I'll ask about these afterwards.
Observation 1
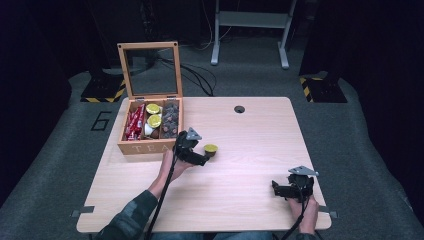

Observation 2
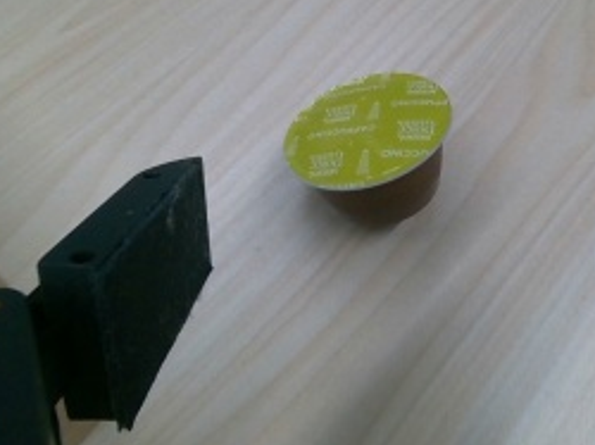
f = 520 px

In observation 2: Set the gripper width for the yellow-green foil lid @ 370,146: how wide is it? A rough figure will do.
5 cm
